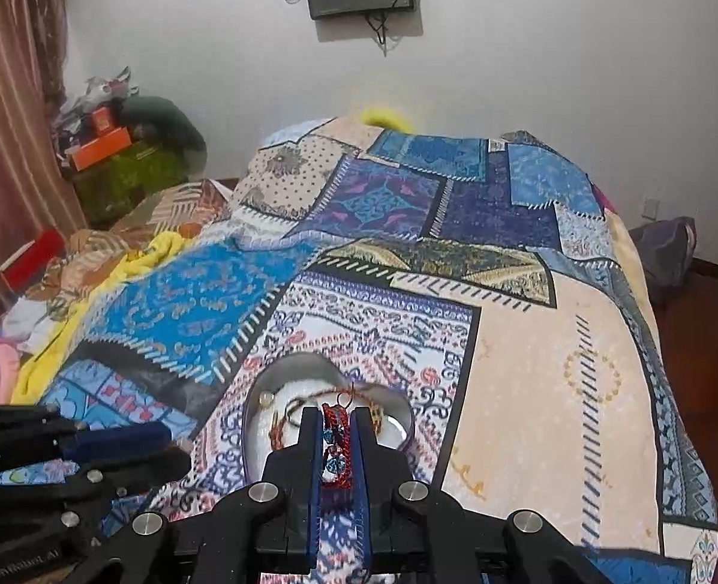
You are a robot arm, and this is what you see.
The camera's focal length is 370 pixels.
From the look of it, the surface at (335, 202) is 24.4 inches from the camera.
The distance from the surface at (258, 290) to the surface at (71, 444) is 10.0 inches.
In this image, the depth of the surface at (323, 71) is roughly 51.9 inches.
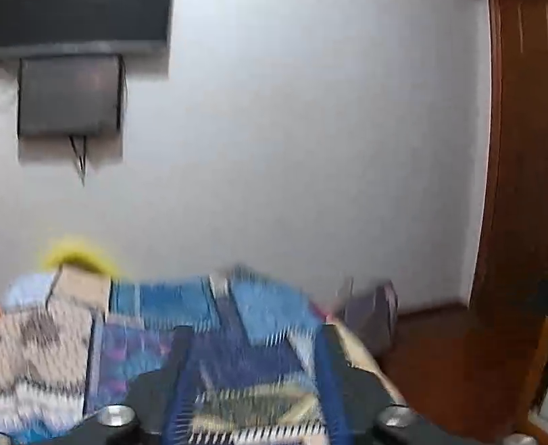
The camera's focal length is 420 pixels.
From the look of it, the surface at (320, 60) is 66.7 inches from the camera.
The distance from the surface at (394, 184) to the surface at (46, 22) is 65.7 inches.
In this image, the depth of the surface at (46, 22) is roughly 47.3 inches.
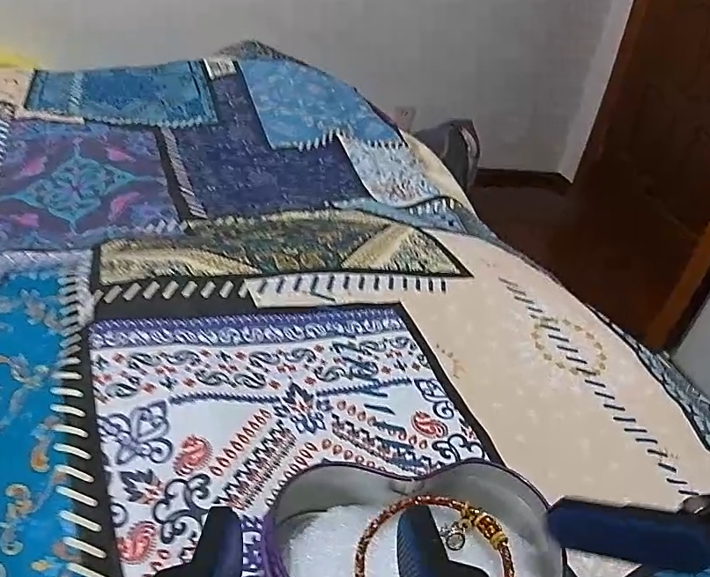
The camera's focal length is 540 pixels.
From the look of it, the surface at (680, 301) is 43.3 inches from the camera.
The distance from the surface at (489, 543) to the surface at (250, 410) is 4.4 inches.
In this image, the depth of the surface at (479, 31) is roughly 63.9 inches.
